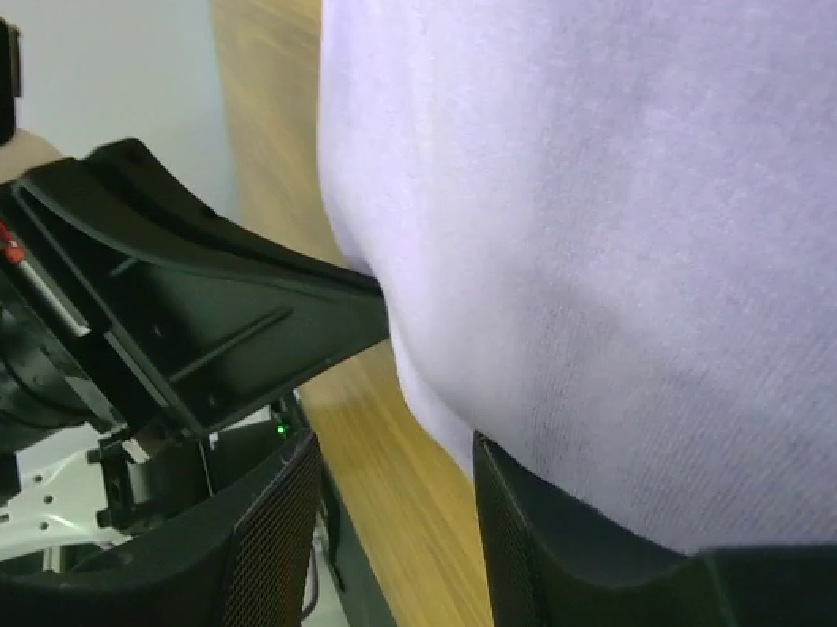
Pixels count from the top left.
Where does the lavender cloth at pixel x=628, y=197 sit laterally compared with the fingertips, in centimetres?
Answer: Roughly 4.0 centimetres to the right.
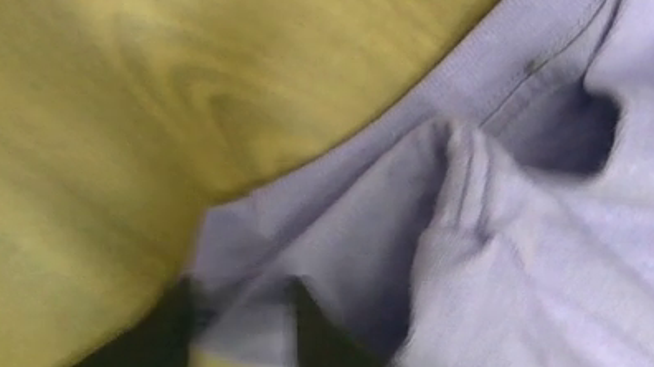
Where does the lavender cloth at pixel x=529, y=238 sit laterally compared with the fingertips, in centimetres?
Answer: Roughly 6.4 centimetres to the right.
